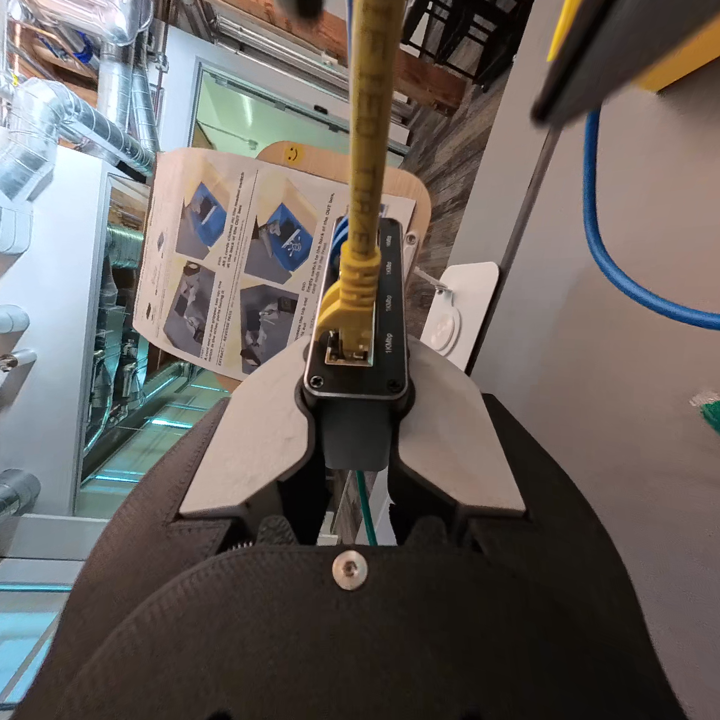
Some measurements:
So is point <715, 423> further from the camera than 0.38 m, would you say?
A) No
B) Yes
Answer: A) No
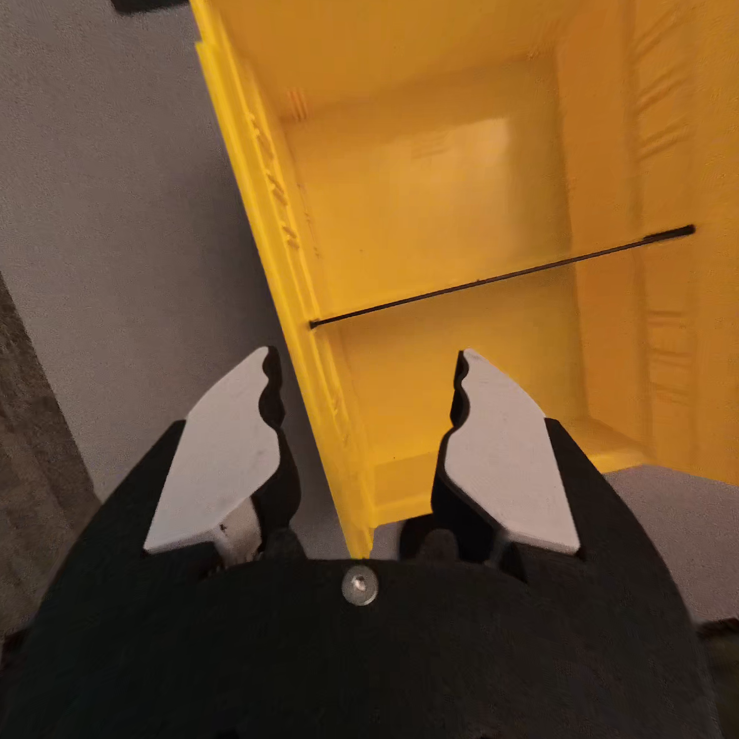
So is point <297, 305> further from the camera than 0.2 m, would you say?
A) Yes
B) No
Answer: B) No
